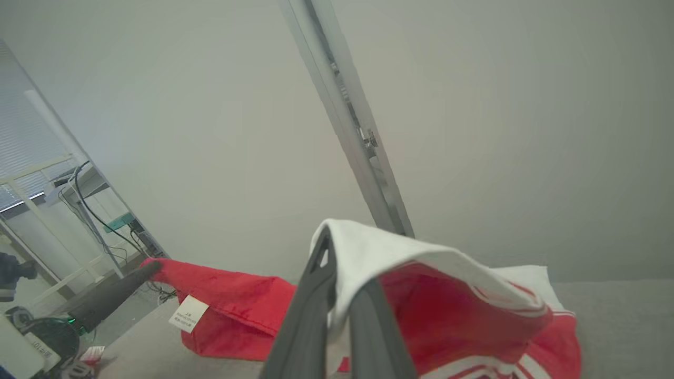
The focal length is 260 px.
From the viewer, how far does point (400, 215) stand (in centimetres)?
52.9

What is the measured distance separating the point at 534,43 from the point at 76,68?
1.076 metres

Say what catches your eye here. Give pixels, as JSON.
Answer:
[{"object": "white sleeve", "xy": [400, 252]}, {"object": "white care label", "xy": [188, 313]}]

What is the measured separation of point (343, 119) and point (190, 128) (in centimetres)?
40.6

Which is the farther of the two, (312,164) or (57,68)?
(57,68)

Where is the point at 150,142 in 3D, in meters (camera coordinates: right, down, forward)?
(-0.529, -0.134, 0.736)

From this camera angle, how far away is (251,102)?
526 millimetres

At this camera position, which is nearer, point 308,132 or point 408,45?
point 408,45

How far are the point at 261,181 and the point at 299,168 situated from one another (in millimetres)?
125

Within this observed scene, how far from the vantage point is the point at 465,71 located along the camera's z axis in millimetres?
359

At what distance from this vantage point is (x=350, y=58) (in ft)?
1.366

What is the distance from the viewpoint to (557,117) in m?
0.339

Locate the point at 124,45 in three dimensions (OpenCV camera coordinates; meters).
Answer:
(-0.495, -0.339, 0.589)

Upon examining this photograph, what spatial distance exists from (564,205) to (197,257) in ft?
3.545

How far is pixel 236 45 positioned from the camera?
476mm

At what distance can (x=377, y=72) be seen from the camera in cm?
40.9

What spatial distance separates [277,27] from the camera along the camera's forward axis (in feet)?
1.415

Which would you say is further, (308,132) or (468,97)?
(308,132)
